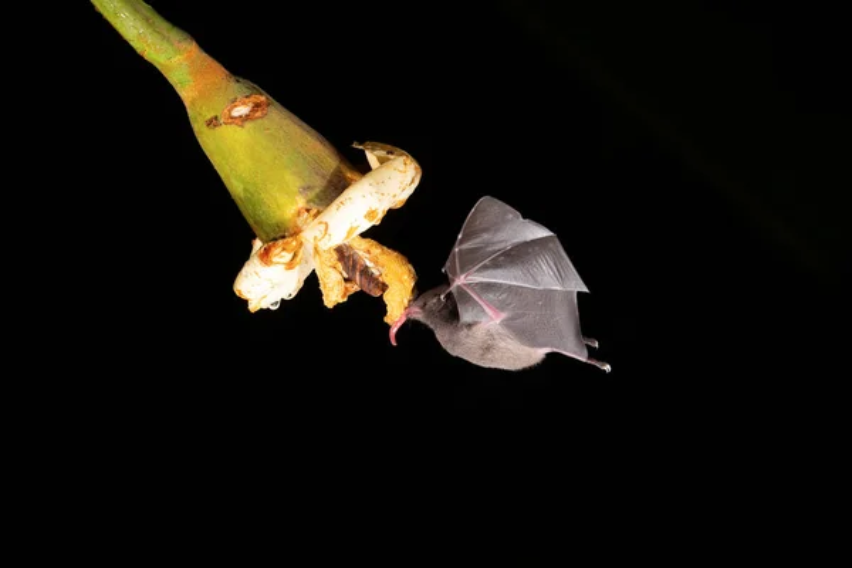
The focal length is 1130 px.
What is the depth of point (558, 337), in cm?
43.7
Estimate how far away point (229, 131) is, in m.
0.434
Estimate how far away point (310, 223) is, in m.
0.424
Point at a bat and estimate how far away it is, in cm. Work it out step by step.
Location: (506, 296)
Opposite edges: (452, 256), (611, 369)
Apparent size = √((611 − 452)² + (369 − 256)²) = 195 px
Physical size ≈ 7.6 cm
Distance = focal length × physical size ÷ apparent size = 1130 × 7.6 ÷ 195 = 44.0 cm
